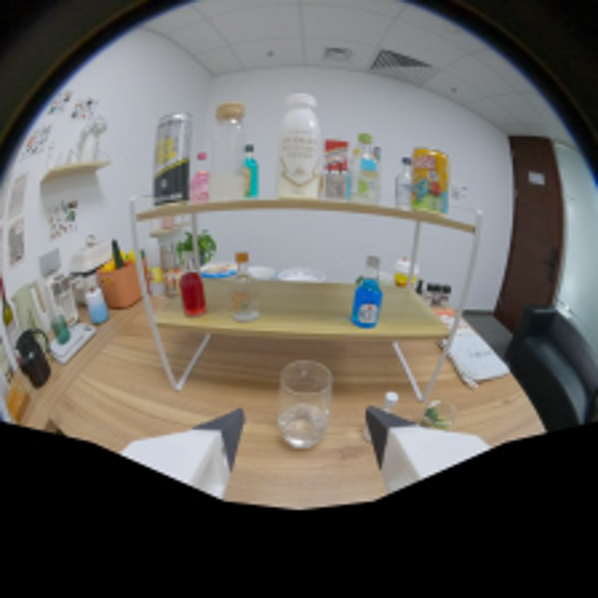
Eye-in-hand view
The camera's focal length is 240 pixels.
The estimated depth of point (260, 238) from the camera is eighty-two inches.
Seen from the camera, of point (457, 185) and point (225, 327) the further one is point (457, 185).
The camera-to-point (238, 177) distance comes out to ten inches.
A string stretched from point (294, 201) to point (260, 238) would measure seventy-six inches.
